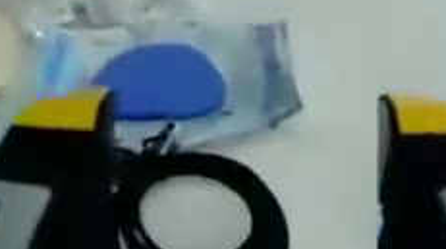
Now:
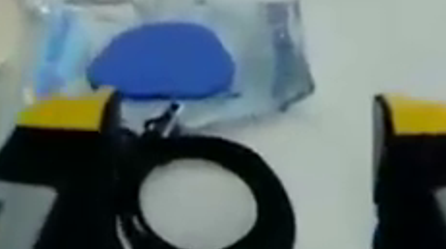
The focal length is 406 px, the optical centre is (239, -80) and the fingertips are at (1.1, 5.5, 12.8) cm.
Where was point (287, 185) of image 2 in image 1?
[280, 199]
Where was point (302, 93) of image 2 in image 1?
[290, 111]
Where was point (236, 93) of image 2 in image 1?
[227, 112]
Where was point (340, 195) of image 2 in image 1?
[333, 206]
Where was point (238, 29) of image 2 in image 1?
[228, 51]
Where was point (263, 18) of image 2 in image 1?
[252, 39]
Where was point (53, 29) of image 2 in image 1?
[48, 53]
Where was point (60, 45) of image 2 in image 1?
[57, 68]
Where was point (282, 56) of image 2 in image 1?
[271, 76]
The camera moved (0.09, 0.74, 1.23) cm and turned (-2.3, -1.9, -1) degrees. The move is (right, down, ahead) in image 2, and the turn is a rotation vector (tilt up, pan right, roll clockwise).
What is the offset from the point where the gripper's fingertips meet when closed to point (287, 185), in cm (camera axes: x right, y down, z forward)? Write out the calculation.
Match in image 1: (280, 199)
Lens distortion: too large to triangulate
Depth by eye ≈ 19.6 cm
Right of the camera ≈ 2.8 cm
Down from the camera ≈ 15.2 cm
From the fingertips = (right, down, depth) - fingertips = (2.8, 15.2, 19.6) - (1.1, 5.5, 12.8) = (1.7, 9.7, 6.8) cm
Would the fingertips close on that exact spot? no
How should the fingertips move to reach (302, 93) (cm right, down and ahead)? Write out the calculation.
Match in image 1: (290, 111)
Lens distortion: too large to triangulate
Depth by eye ≈ 22.8 cm
Right of the camera ≈ 3.8 cm
Down from the camera ≈ 10.5 cm
From the fingertips = (right, down, depth) - fingertips = (3.8, 10.5, 22.8) - (1.1, 5.5, 12.8) = (2.7, 5.0, 10.0) cm
Would the fingertips close on that exact spot? no
